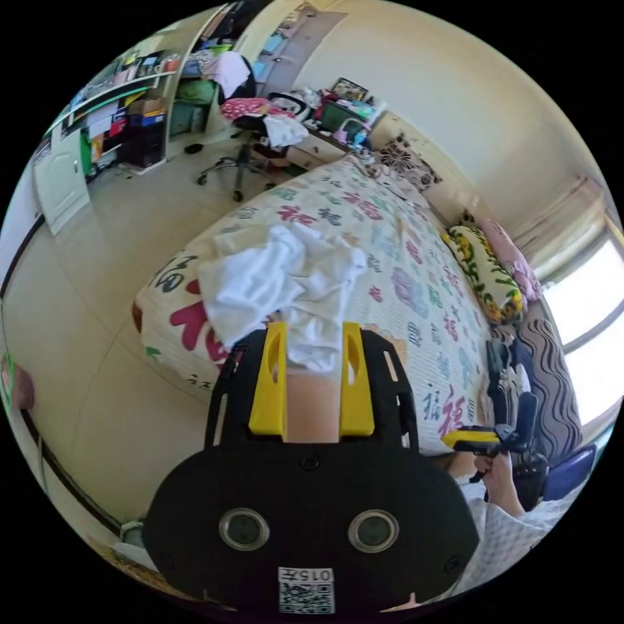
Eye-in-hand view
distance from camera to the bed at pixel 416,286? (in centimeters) 79.7 cm.
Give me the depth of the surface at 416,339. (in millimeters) 627 mm.
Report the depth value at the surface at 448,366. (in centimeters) 68.1 cm.
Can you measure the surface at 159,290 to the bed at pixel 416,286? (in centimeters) 96.3 cm.
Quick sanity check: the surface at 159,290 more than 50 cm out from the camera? No.
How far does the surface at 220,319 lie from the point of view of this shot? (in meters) 0.331 m.
